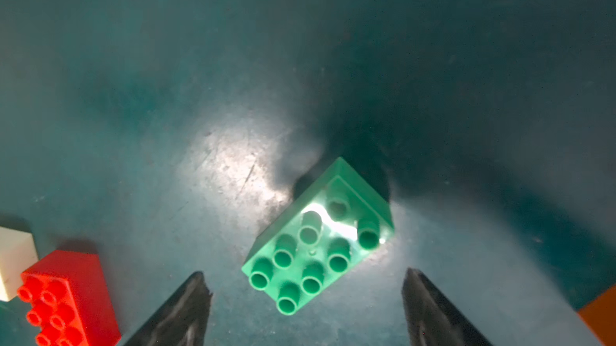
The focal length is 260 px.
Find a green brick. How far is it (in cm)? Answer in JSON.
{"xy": [333, 226], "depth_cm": 10.4}
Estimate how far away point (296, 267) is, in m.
0.112
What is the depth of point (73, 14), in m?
0.128
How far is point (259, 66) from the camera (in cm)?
11.8
